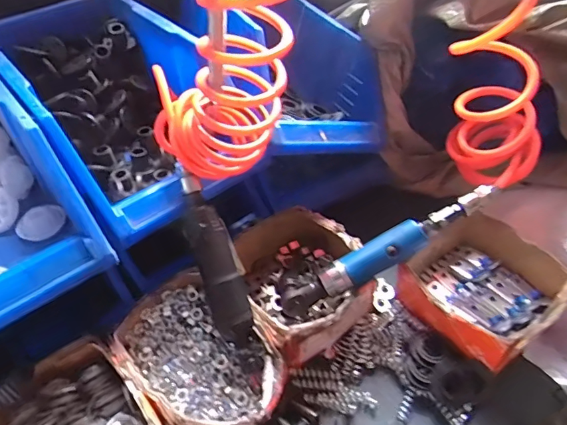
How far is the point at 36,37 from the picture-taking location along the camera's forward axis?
1.937ft

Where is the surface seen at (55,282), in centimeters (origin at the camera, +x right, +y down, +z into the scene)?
(-20.9, 6.4, 41.8)

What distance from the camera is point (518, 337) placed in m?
0.445

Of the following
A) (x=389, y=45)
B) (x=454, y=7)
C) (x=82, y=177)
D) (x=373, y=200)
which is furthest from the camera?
(x=373, y=200)

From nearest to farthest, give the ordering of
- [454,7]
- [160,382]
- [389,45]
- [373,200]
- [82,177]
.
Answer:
[82,177]
[160,382]
[454,7]
[389,45]
[373,200]

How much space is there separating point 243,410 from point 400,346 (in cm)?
18.5

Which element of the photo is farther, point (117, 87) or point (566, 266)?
point (117, 87)

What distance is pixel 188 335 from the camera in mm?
514

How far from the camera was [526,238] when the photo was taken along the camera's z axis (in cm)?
52.2

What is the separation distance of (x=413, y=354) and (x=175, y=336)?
26.2 cm

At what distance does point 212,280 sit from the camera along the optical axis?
18.19 inches

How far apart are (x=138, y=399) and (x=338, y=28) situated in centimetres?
54.0

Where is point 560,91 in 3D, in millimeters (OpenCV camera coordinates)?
(338, -147, 551)

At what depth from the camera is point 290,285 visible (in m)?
0.538

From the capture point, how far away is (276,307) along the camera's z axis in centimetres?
55.2

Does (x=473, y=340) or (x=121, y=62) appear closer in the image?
(x=473, y=340)

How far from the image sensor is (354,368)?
50.6cm

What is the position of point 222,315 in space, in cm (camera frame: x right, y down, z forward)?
(-6.2, 10.4, 46.2)

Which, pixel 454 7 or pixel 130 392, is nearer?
pixel 130 392

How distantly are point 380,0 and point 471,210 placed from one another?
28.9 centimetres

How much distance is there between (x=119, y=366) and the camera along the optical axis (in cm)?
45.1

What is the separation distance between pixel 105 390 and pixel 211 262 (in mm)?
176

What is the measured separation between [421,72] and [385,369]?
0.430m
